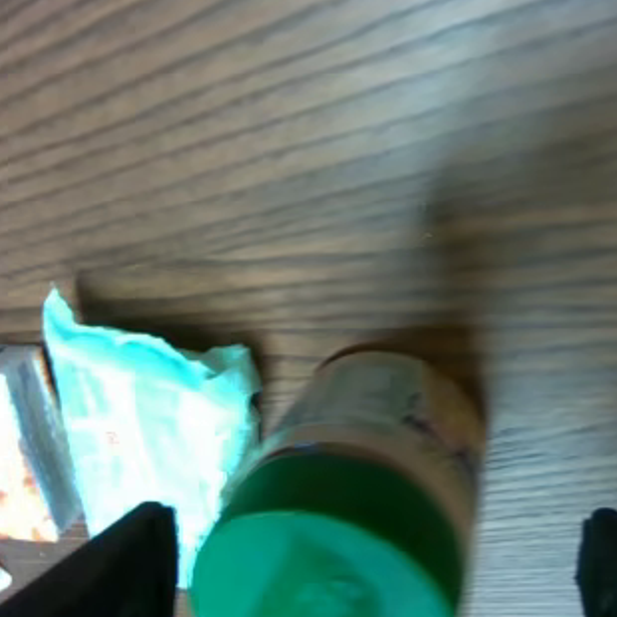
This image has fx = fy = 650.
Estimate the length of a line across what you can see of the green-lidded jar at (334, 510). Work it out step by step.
Real size ≈ 6.0 cm
Endpoints: (227, 496), (470, 530)
Apparent size = √((470 − 227)² + (530 − 496)²) = 245 px
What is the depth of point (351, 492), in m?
0.144
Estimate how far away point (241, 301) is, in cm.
22.0
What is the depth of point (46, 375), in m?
0.248
